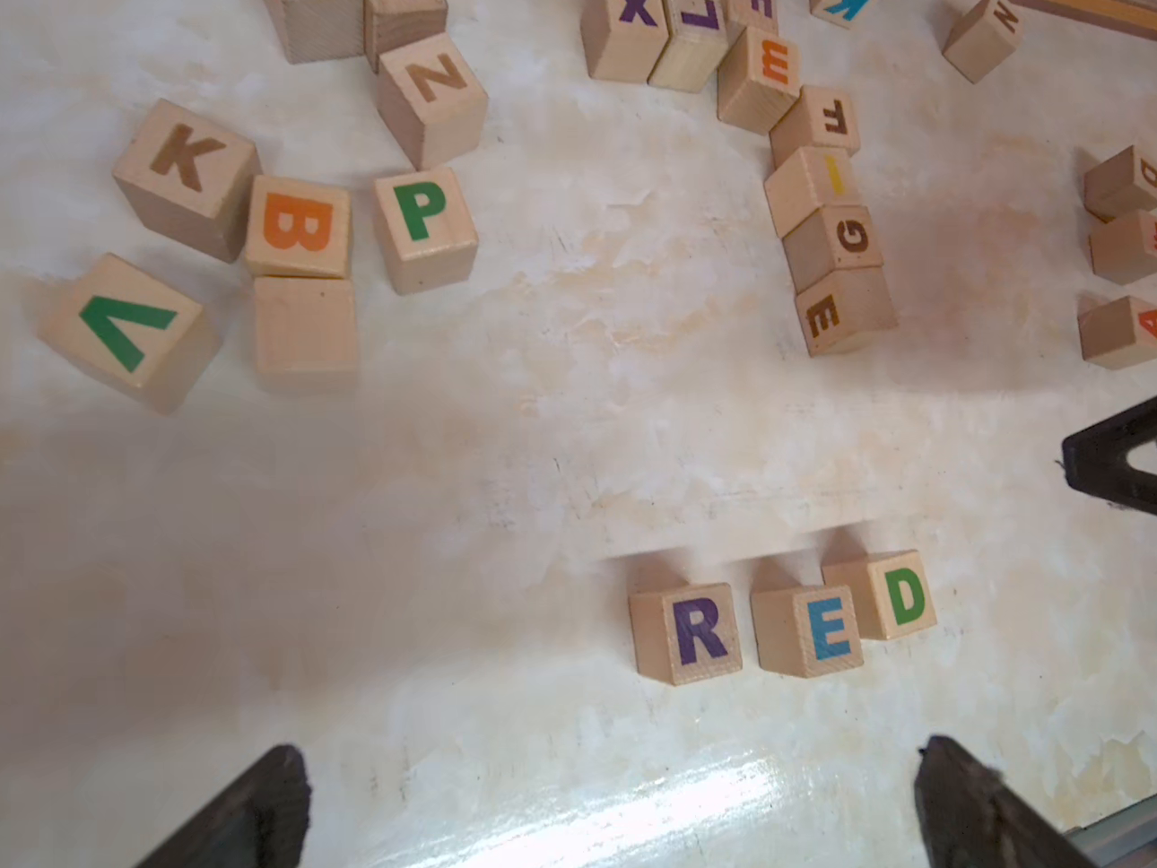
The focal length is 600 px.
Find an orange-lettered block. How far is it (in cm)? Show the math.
Location: (300, 212)
Opposite edges: (295, 275), (304, 181)
Apparent size = sqrt((304 - 295)^2 + (275 - 181)^2) = 94 px
Actual size ≈ 3.1 cm
Depth = focal length * actual size / apparent size = 600 * 3.1 / 94 = 19.8 cm
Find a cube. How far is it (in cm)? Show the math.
Location: (186, 168)
Opposite edges: (165, 235), (216, 123)
Apparent size = sqrt((216 - 165)^2 + (235 - 123)^2) = 123 px
Actual size ≈ 3.9 cm
Depth = focal length * actual size / apparent size = 600 * 3.9 / 123 = 19.0 cm
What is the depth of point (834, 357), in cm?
30.2
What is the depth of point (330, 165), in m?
0.235
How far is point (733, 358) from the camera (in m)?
0.280
